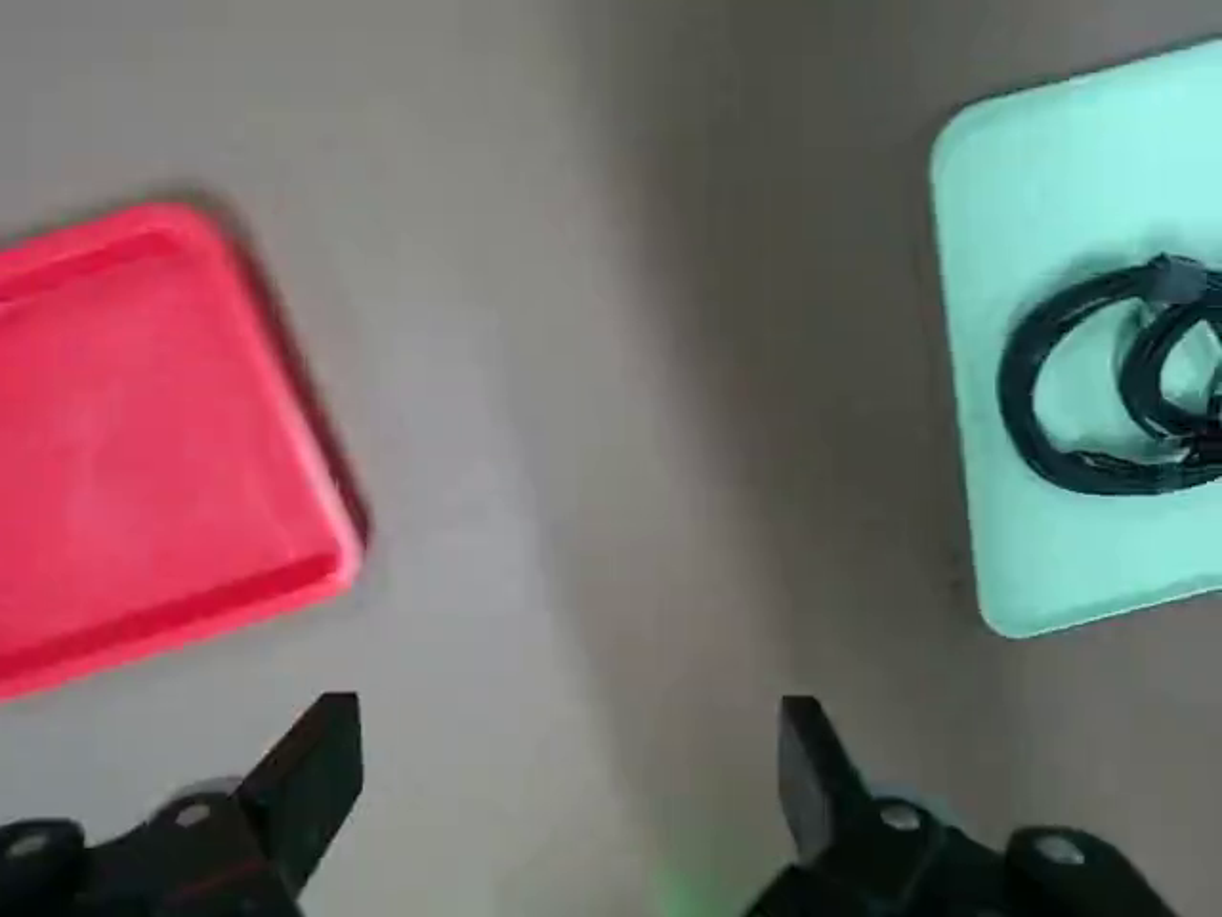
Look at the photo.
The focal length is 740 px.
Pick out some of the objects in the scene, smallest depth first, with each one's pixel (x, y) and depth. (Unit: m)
1. coiled black cable: [1184, 293], 0.464 m
2. mint green tray: [1035, 191], 0.466 m
3. red plastic tray: [167, 482], 0.481 m

